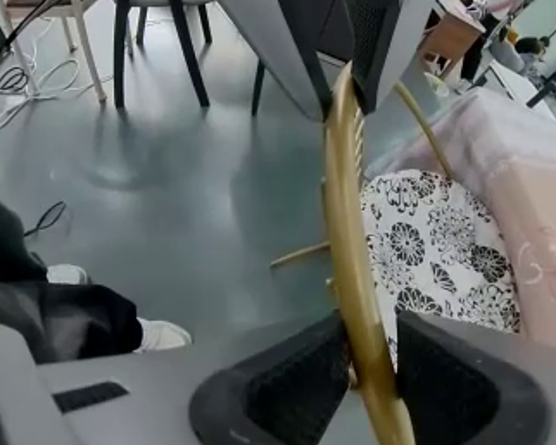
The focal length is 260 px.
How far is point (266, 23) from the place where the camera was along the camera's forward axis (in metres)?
0.093

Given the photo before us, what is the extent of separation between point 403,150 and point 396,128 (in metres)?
0.827

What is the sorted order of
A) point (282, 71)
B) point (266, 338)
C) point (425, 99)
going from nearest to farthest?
point (266, 338) < point (282, 71) < point (425, 99)

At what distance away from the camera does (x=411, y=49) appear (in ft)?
0.327

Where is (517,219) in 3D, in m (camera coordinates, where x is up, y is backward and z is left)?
(-0.008, -0.270, -0.336)

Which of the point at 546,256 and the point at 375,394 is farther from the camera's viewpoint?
the point at 546,256

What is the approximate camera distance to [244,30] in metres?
0.095

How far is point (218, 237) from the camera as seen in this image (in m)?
0.846

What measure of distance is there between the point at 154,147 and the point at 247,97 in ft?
1.401

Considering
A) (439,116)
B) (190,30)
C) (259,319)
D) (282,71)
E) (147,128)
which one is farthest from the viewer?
(190,30)

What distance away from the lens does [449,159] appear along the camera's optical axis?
0.411 m

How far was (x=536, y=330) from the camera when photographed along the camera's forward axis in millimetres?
236

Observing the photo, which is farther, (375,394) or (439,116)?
(439,116)

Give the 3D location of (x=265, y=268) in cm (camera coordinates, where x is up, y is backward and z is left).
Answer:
(-13.9, -82.9, 4.1)

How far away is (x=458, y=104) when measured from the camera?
372 mm

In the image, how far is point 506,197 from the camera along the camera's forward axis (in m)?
0.287

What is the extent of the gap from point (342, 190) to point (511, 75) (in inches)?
65.17

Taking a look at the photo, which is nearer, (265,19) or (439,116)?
(265,19)

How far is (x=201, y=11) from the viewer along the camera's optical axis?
1018 mm

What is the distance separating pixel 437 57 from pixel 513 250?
2.091 metres

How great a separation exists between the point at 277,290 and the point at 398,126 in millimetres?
1049

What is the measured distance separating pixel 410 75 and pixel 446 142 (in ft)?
4.870

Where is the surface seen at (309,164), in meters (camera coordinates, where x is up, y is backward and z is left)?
(0.222, -0.994, -0.117)
